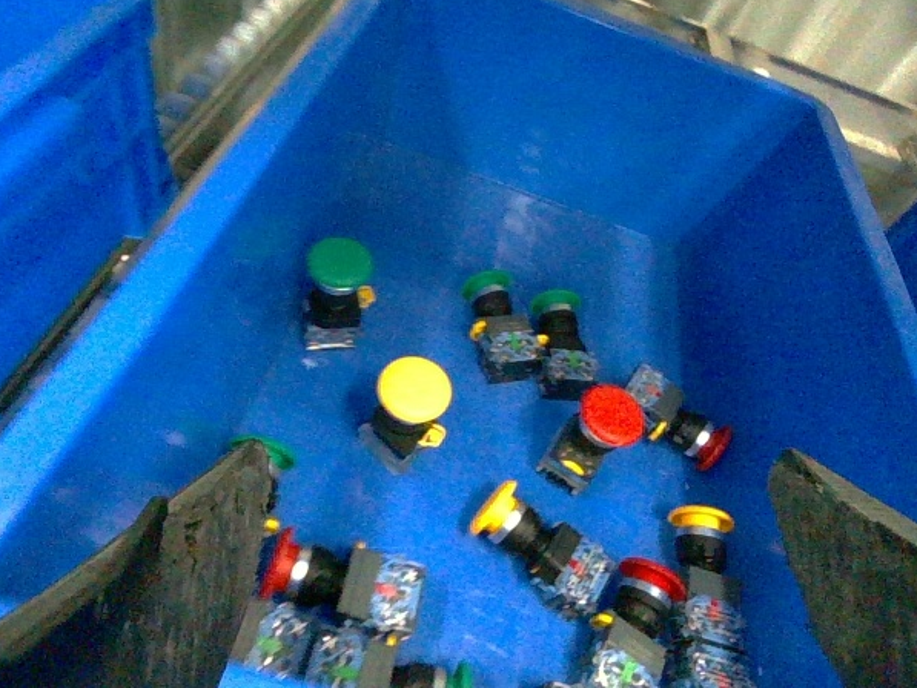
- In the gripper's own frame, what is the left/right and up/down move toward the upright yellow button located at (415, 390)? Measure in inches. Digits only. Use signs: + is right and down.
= (-1.2, 4.8)
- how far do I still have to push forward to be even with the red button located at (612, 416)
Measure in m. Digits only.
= 0.202
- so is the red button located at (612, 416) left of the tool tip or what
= no
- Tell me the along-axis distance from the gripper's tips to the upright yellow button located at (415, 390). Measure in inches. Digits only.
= 7.3
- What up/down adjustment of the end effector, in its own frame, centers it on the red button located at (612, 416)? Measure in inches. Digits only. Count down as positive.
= 6.0
